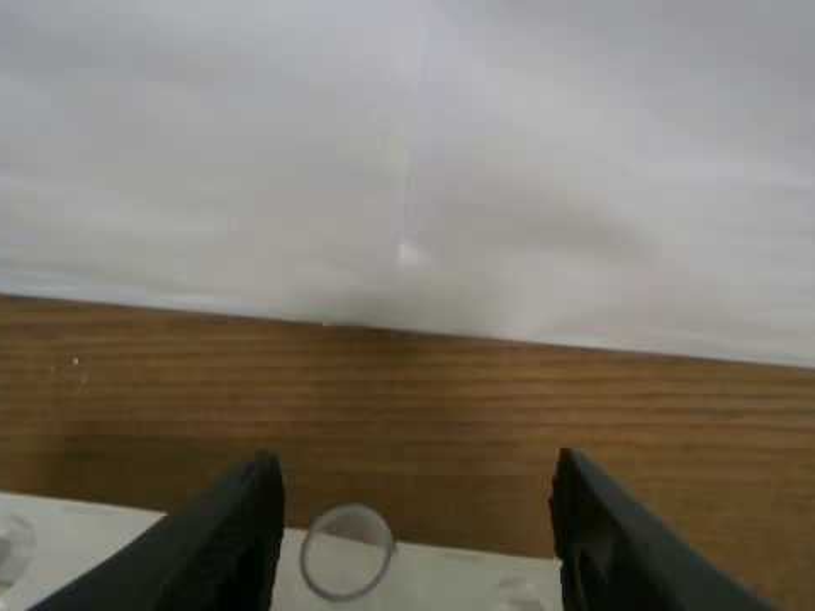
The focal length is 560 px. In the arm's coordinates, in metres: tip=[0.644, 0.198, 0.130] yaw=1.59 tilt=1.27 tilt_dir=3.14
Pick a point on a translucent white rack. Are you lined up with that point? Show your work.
Translucent white rack: at (22, 542)
Going straight down, the gripper lands at: (400, 561)
Gap right in the image ≈ -0.087 m
Gap up in the image ≈ 0.001 m
Image right, in the arm's axes = (cos(yaw), sin(yaw)) = (cos(1.59), sin(1.59)) = (-0.019, 1.000)
Image up, in the arm's axes = (-sin(yaw), cos(yaw)) = (-1.000, -0.019)
Move = gap right × image right + gap up × image up = -0.087 × (-0.019, 1.000) + 0.001 × (-1.000, -0.019) = (0.001, -0.087) m
Target = tip + move = (0.644, 0.198) + (0.001, -0.087) = (0.645, 0.111) m
Length of the move = √(0.001² + (-0.087)²) = 0.087 m
Lined up (within 0.02 m)? 0.087 ≥ 0.02, so no
